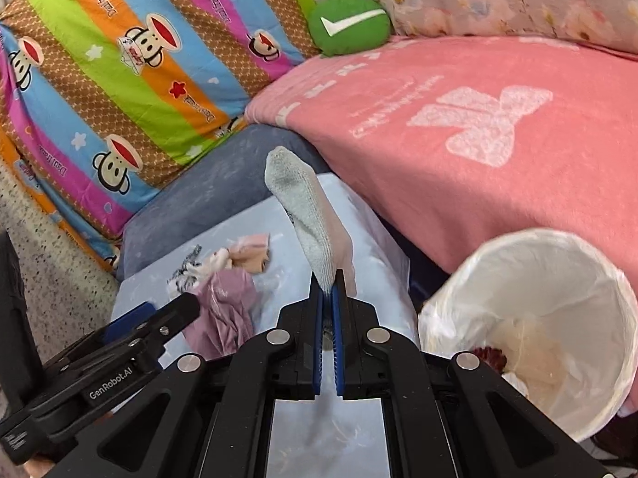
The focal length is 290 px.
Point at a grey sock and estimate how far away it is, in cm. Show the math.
Position in the image: (303, 216)
Opposite edges: (295, 232), (335, 211)
Apparent size = sqrt((335 - 295)**2 + (232 - 211)**2) = 45 px
Actual size ~ 2.1 cm
Depth = focal length * actual size / apparent size = 290 * 2.1 / 45 = 13.5 cm
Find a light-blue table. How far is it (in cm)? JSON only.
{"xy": [372, 244], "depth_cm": 40.4}
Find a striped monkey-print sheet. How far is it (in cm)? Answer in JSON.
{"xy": [142, 42], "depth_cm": 69.7}
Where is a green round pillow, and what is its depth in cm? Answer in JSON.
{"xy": [349, 24], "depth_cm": 100.0}
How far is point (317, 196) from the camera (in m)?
0.128
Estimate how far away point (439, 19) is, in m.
0.829
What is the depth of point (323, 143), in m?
0.685
